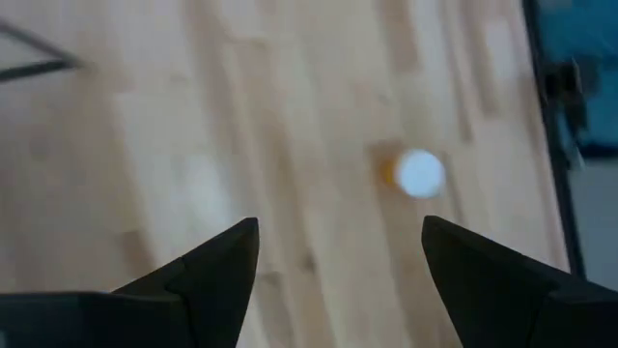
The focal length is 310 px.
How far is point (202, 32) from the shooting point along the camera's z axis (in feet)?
1.140

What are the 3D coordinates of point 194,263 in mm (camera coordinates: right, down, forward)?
(-27, 20, 71)

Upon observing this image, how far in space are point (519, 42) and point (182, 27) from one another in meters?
0.407

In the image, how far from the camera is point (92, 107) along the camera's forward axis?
33.7 centimetres

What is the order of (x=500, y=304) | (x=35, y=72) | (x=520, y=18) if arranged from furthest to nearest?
(x=520, y=18) > (x=35, y=72) > (x=500, y=304)

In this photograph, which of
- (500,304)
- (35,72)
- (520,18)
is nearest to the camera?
(500,304)

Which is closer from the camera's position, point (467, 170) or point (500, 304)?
point (500, 304)

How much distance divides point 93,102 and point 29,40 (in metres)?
0.089

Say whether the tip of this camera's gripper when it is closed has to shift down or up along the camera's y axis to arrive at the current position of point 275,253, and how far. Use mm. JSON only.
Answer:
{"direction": "down", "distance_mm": 69}

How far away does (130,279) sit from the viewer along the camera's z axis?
346 mm

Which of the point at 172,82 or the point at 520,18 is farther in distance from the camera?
the point at 520,18

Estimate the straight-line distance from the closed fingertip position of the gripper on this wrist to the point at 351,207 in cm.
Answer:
26.5

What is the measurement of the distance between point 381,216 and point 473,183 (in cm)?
12.4

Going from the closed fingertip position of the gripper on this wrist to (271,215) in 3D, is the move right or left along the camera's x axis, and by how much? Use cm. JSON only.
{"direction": "left", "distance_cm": 5.7}

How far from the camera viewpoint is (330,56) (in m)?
0.364

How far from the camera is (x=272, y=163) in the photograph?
36.0cm

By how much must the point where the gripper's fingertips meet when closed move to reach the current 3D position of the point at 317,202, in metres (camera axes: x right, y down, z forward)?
(-0.004, 0.010, 0.257)

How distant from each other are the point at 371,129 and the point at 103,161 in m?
0.303

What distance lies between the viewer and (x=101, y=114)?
0.338m

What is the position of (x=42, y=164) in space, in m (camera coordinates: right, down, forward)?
(-0.290, -0.014, 0.333)

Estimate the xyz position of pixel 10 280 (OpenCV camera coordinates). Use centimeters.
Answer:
(-32.4, 11.0, 33.3)

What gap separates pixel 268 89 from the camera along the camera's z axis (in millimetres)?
357

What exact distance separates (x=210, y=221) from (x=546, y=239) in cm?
42.2

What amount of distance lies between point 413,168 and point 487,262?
0.247 m

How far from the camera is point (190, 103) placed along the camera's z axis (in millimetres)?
348

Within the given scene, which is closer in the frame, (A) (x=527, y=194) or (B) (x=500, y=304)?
(B) (x=500, y=304)

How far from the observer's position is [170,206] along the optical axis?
13.73 inches
